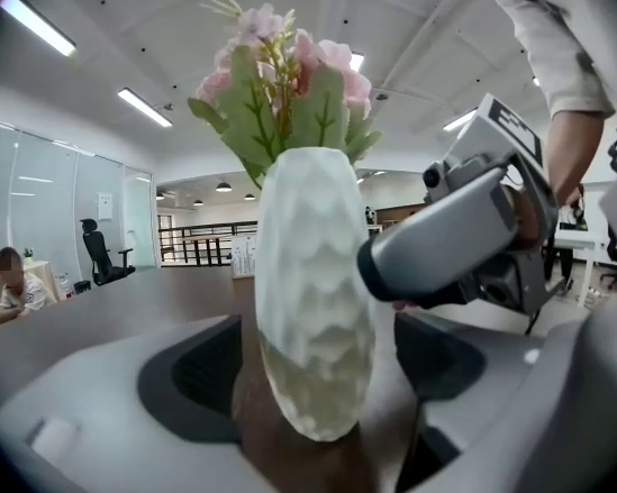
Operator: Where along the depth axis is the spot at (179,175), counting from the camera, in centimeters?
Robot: 323.8 cm.
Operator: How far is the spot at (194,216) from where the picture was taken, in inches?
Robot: 216.5 in.
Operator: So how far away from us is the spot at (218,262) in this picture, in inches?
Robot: 120.3 in.
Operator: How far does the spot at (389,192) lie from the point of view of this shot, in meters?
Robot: 5.496 m.
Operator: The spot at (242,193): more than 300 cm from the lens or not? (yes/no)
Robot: Yes.
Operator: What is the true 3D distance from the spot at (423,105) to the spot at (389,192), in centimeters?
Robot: 327.7 cm.
